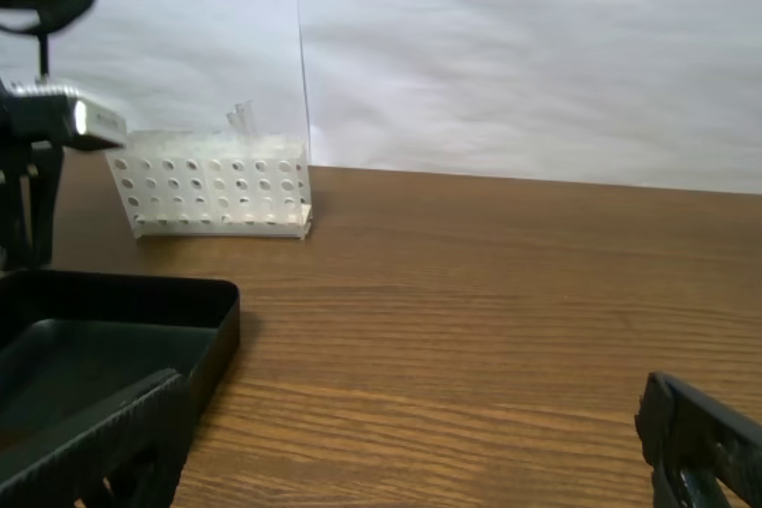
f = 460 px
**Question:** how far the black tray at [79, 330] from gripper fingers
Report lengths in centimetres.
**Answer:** 36.6 centimetres

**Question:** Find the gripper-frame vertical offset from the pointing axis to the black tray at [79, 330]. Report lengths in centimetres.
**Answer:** 14.4 centimetres down

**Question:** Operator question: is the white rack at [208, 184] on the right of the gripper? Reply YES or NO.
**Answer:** NO

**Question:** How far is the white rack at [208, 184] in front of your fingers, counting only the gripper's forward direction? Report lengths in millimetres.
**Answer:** 358 millimetres

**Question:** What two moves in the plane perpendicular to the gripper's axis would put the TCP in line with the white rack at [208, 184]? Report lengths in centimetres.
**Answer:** 21.0 centimetres left, 7.7 centimetres down

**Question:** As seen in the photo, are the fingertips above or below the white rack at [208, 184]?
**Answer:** below

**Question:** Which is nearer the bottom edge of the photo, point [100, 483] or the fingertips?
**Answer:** point [100, 483]

